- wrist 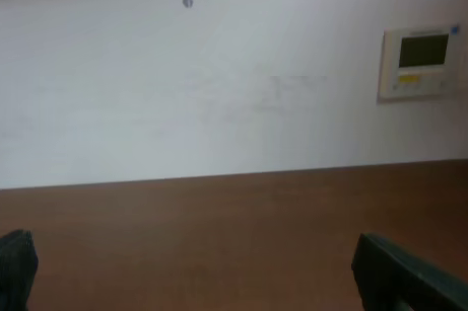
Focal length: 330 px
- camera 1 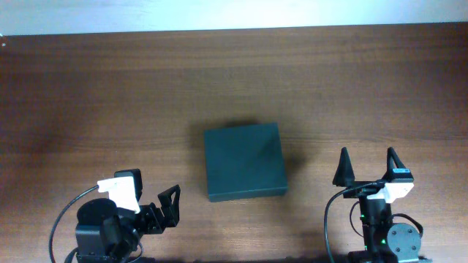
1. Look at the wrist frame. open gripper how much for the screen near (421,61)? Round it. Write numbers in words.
Two inches.
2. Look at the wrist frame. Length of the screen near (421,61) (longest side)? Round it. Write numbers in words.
Three inches.
